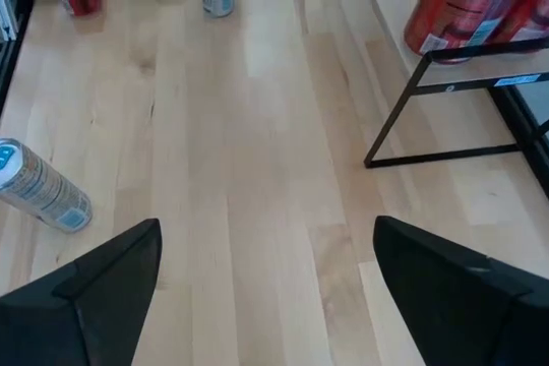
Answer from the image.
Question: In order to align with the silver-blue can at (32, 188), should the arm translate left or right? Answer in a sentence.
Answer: To grasp the silver-blue can at (32, 188), the jaws have to slide left.

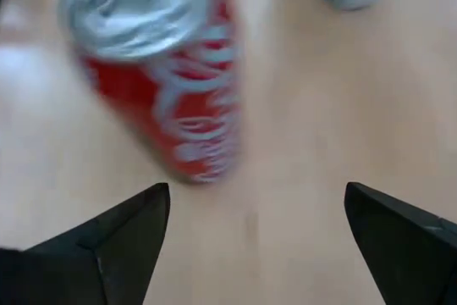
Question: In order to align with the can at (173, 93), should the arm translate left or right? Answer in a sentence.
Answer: To grasp the can at (173, 93), the jaws have to slide left.

